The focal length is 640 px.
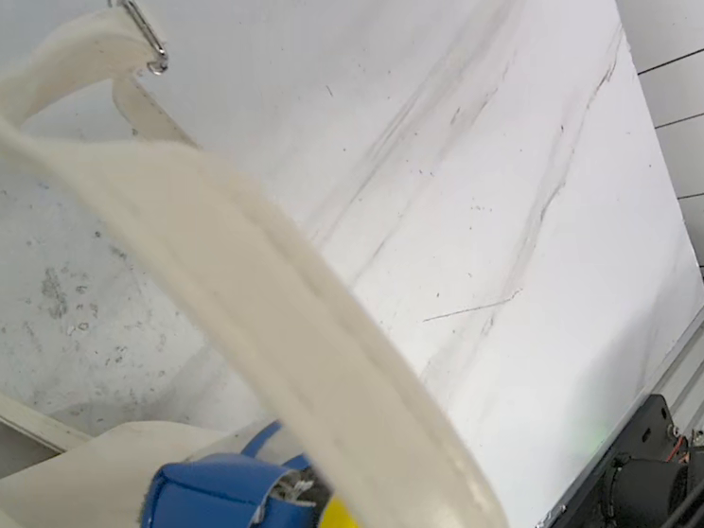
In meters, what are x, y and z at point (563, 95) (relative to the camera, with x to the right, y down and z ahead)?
(0.184, -0.136, 0.517)

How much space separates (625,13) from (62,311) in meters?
0.58

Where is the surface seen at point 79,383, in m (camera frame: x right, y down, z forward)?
(-0.112, 0.047, 0.302)

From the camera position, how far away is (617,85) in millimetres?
565

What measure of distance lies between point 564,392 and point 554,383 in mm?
15

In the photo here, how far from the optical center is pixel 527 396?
0.46 metres

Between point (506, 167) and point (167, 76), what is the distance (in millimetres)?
248

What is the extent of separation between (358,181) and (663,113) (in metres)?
0.41

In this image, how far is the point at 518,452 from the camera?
0.45 metres

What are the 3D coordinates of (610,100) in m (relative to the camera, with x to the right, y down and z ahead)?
(0.244, -0.143, 0.558)

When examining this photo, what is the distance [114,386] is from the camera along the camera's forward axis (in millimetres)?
310

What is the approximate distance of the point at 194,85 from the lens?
340 millimetres

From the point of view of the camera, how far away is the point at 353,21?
1.307 feet

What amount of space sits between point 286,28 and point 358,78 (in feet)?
0.17

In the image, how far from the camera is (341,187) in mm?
384

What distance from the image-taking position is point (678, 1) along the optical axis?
57.1 cm

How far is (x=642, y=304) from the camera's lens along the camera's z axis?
557 millimetres
